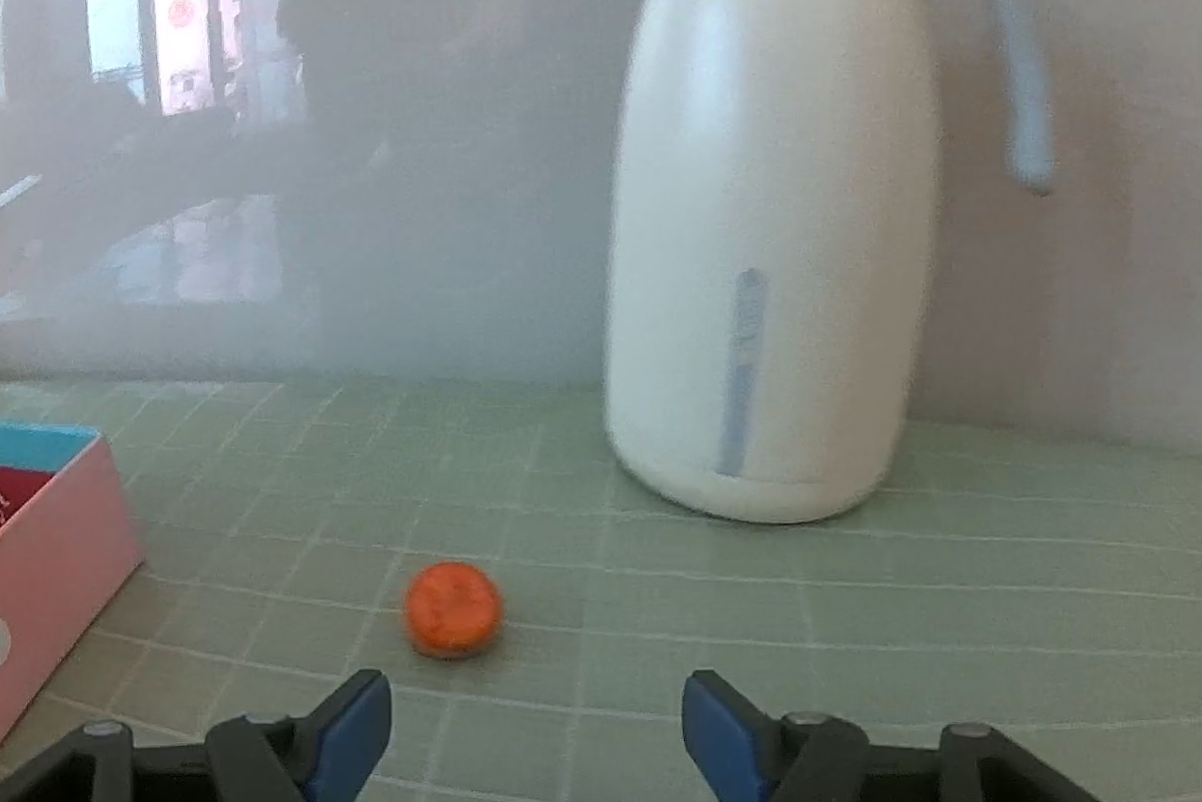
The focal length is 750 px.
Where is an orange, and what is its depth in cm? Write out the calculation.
Location: (453, 604)
Opposite edges: (403, 610), (501, 610)
Size in the image = 501 - 403 = 98 px
Real size ≈ 3.0 cm
Distance from the camera = focal length × real size / size in the image = 750 × 3.0 / 98 = 23.0 cm
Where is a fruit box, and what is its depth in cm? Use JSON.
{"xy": [36, 504], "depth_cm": 20.2}
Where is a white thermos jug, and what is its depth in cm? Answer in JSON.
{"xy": [776, 192], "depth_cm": 21.6}
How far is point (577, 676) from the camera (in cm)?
22.2
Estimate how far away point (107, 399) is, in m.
0.400
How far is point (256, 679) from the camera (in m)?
0.221
